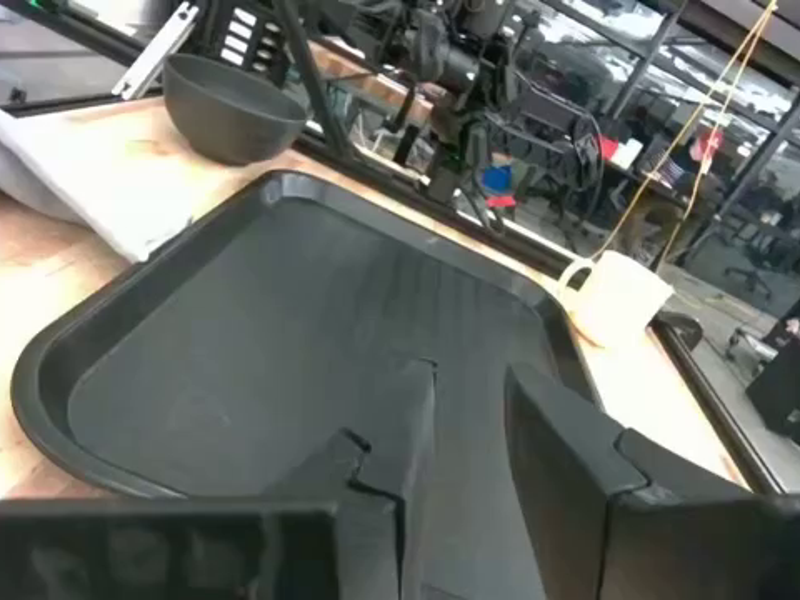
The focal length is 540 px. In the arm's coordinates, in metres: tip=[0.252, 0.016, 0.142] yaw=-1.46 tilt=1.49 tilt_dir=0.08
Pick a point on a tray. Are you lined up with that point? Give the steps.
Tray: at (282, 317)
Where the gripper would land if lowered straight down: below the picture
Gap right in the picture ≈ -0.059 m
Gap up in the picture ≈ 0.248 m
Picture right, in the arm's axes = (cos(yaw), sin(yaw)) = (cos(-1.46), sin(-1.46)) = (0.111, -0.994)
Picture up, in the arm's axes = (-sin(yaw), cos(yaw)) = (0.994, 0.111)
Move = gap right × picture right + gap up × picture up = -0.059 × (0.111, -0.994) + 0.248 × (0.994, 0.111) = (0.240, 0.086) m
Target = tip + move = (0.252, 0.016) + (0.240, 0.086) = (0.492, 0.102) m
Distance to move = √(0.240² + 0.086²) = 0.255 m
Lined up (within 0.02 m)? 0.255 ≥ 0.02, so no
